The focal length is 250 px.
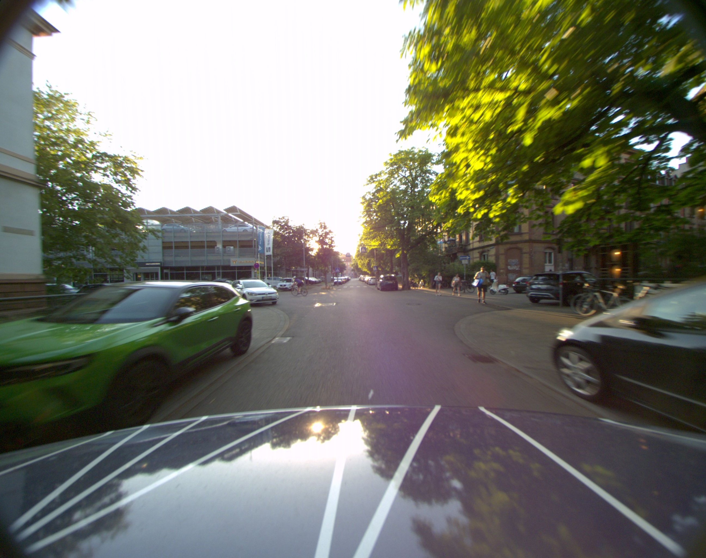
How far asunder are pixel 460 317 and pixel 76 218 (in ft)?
71.0

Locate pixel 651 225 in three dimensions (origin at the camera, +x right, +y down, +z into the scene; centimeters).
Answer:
(1154, -219, 964)

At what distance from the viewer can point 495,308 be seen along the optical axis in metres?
11.7

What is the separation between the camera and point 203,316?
4026 millimetres

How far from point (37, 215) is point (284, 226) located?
2221cm

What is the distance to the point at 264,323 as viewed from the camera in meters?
9.02

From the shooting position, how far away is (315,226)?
3274 cm

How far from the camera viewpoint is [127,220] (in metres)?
14.8

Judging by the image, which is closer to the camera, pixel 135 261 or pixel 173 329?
pixel 173 329

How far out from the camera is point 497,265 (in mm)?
25728

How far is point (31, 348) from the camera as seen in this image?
247cm

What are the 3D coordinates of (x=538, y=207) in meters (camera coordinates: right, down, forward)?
(8.71, -3.50, 11.75)

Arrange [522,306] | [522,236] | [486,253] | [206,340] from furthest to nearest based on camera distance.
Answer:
[486,253] → [522,236] → [522,306] → [206,340]

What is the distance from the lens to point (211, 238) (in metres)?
33.2

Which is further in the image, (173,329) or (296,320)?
(296,320)

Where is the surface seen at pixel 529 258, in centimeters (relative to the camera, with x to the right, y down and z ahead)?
(1703, -225, 2410)

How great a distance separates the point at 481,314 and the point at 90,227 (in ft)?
72.1

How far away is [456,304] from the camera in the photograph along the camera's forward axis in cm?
1305

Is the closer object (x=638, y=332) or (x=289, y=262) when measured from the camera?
(x=638, y=332)

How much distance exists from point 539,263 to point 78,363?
30.1 m

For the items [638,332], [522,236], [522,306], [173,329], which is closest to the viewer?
[638,332]

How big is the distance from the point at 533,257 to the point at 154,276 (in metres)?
43.8

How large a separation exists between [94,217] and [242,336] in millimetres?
18983
